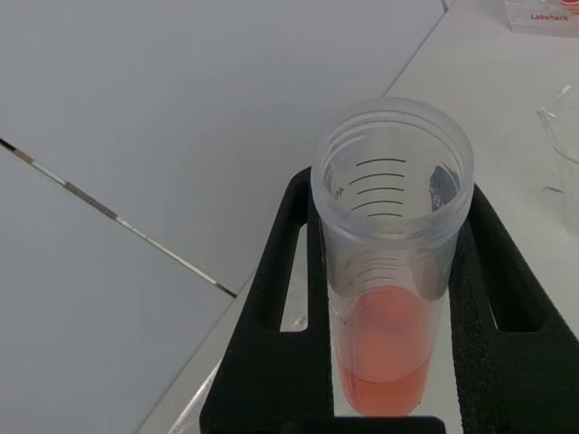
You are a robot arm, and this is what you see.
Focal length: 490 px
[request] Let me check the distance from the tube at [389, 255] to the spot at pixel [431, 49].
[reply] 48.1 centimeters
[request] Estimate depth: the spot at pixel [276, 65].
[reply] 42.5 centimeters
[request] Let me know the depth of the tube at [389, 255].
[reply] 10.0 centimeters
